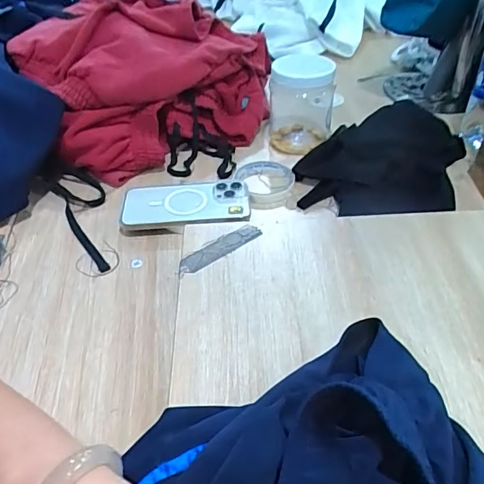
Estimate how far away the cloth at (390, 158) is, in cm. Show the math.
Endpoints: (296, 162), (466, 154)
Physical size ≈ 23.2 cm
Size in the image = sqrt((466 - 296)^2 + (162 - 154)^2) = 170 px
Focal length ≈ 460 px
Distance from the camera = focal length * physical size / size in the image = 460 * 23.2 / 170 = 62.8 cm
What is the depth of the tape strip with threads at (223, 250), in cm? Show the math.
Endpoints: (178, 271), (256, 227)
Physical size ≈ 9.7 cm
Size in the image = sqrt((256 - 178)^2 + (271 - 227)^2) = 90 px
Distance from the camera = focal length * physical size / size in the image = 460 * 9.7 / 90 = 49.6 cm
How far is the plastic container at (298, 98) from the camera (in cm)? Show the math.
Endpoints: (303, 53), (299, 155)
Physical size ≈ 15.4 cm
Size in the image = sqrt((303 - 299)^2 + (155 - 53)^2) = 102 px
Distance from the camera = focal length * physical size / size in the image = 460 * 15.4 / 102 = 69.5 cm
